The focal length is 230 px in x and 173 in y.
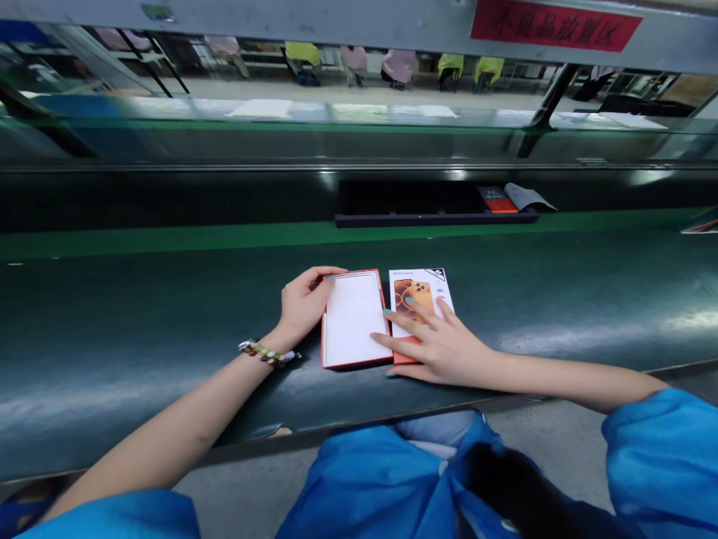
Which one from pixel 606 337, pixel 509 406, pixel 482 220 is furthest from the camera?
pixel 509 406

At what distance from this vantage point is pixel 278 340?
0.331 m

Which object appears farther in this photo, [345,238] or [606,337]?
[345,238]

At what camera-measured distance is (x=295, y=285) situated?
356 millimetres

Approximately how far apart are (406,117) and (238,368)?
53.41 inches

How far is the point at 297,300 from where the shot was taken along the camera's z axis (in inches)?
13.67

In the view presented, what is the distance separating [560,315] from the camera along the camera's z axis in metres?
0.334

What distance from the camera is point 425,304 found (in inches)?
12.77

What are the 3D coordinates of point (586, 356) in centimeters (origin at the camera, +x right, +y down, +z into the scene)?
(35.0, 18.2, 28.9)

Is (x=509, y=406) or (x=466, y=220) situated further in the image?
(x=509, y=406)

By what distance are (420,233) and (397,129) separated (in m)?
0.969

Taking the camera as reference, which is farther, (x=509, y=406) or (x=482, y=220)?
(x=509, y=406)

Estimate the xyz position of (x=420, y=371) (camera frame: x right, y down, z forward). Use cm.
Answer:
(7.4, 16.5, 27.7)

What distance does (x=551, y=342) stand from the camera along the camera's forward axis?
0.309 meters

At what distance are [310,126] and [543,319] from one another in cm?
124.9

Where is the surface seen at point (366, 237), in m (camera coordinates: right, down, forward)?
(0.020, -0.091, 0.514)

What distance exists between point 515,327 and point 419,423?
0.271 metres

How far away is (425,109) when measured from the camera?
1.100 meters

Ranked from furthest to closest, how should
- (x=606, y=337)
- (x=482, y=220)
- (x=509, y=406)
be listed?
(x=509, y=406) > (x=482, y=220) > (x=606, y=337)

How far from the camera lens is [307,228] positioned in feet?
1.846

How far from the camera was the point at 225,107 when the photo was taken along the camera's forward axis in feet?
3.801

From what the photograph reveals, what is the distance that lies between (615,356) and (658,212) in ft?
2.009

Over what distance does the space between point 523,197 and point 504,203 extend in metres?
0.081
